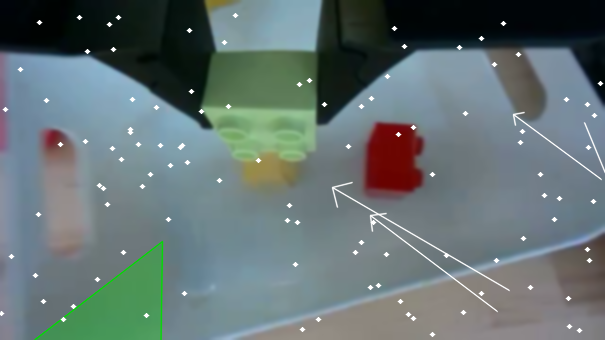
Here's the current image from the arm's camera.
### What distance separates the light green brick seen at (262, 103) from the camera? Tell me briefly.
Maybe 3.3 inches.

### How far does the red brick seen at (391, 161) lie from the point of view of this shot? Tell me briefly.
Somewhere near 5.8 inches.

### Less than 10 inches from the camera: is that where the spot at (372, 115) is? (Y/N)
Y.

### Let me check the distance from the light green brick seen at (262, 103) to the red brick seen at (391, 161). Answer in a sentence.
I get 3.4 inches.

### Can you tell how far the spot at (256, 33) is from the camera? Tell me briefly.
8.2 inches from the camera.

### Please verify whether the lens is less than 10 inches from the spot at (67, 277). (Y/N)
Y.

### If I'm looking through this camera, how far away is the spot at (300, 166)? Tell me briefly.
Maybe 7.2 inches.

